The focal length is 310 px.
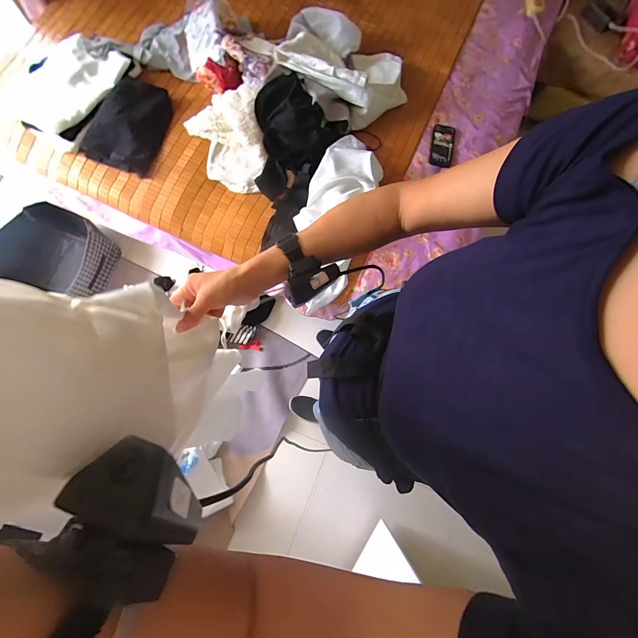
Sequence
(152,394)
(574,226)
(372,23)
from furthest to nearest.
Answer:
(372,23) → (574,226) → (152,394)

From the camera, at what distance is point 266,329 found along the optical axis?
1.418 metres

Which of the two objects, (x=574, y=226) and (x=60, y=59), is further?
(x=60, y=59)

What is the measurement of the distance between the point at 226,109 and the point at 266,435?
1.229m

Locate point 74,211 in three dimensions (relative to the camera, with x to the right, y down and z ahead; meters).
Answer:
(-0.982, -0.434, 1.230)

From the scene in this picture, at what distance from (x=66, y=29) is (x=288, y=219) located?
3.736 feet

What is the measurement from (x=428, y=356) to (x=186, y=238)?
1012mm

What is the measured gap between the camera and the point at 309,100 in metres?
1.001

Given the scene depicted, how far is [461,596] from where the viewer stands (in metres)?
0.176

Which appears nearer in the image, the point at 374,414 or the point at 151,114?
the point at 374,414

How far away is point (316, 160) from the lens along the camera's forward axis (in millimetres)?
1030

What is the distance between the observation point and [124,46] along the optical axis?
104.9 cm

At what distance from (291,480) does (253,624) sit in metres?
1.183

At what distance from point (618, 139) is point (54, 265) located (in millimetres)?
1864

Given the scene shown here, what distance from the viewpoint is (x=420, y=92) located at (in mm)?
1200

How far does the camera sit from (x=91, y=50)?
1.006m

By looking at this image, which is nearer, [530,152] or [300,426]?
[530,152]

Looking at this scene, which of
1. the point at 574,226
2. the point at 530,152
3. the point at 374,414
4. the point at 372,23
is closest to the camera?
the point at 574,226

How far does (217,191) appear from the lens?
3.463 ft

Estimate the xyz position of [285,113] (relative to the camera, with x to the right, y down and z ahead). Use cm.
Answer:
(-10.9, -66.5, 98.9)

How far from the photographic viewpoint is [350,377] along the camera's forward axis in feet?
1.387

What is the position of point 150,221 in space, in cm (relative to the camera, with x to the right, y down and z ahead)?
(-57.3, -33.2, 104.1)

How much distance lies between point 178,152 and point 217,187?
17.7cm
